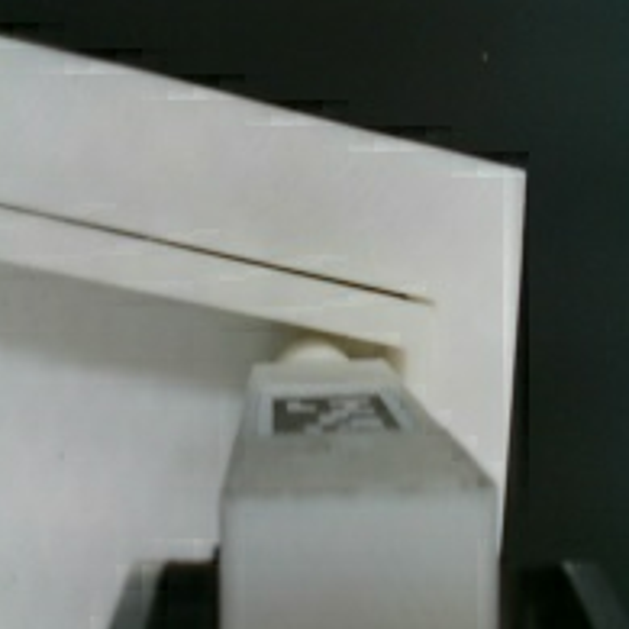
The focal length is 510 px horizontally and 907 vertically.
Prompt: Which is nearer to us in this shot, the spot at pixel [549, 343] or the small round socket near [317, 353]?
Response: the small round socket near [317, 353]

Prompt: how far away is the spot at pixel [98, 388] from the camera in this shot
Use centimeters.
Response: 14 centimeters

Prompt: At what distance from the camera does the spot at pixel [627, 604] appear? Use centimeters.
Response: 15 centimeters

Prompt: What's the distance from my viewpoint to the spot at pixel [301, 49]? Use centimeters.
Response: 14 centimeters

